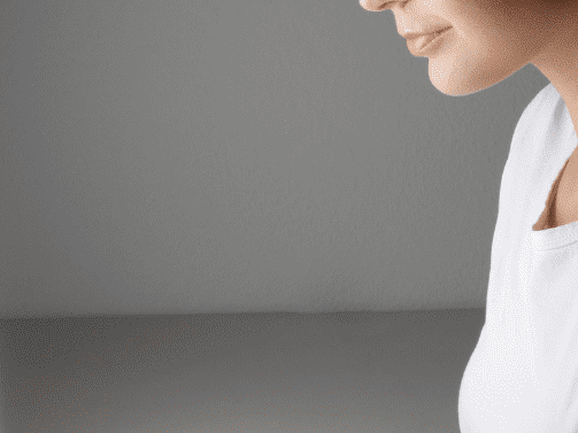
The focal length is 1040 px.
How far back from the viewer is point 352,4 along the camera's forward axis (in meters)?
1.17

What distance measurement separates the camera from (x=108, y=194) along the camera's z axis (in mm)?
1217

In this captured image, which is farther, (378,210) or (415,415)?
(378,210)

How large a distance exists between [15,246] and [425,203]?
496 millimetres

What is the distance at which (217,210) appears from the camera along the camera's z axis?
1236 mm

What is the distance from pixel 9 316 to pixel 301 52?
0.48 m

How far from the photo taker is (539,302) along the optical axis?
0.67 metres

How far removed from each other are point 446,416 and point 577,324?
0.42m

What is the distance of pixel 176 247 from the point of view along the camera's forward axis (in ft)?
4.08

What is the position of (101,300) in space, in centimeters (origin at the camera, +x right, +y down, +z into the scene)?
(-23, 10, 125)

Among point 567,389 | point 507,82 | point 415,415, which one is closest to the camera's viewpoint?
point 567,389

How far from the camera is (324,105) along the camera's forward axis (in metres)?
1.21

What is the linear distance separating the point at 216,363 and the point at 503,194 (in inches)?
17.3

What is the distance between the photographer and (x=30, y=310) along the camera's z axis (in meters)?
1.25

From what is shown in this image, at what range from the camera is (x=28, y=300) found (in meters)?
1.25

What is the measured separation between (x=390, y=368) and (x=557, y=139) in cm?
43

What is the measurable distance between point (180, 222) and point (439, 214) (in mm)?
310

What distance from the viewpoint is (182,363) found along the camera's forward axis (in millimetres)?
1120

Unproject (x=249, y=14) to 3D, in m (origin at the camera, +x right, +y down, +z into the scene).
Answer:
(-0.04, -0.23, 1.17)

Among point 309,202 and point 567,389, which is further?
point 309,202

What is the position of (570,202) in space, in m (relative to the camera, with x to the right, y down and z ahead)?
(0.19, -0.01, 0.71)

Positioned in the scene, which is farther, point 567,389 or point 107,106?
point 107,106

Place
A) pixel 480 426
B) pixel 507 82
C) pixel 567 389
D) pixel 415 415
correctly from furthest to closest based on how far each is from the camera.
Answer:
pixel 507 82 → pixel 415 415 → pixel 480 426 → pixel 567 389
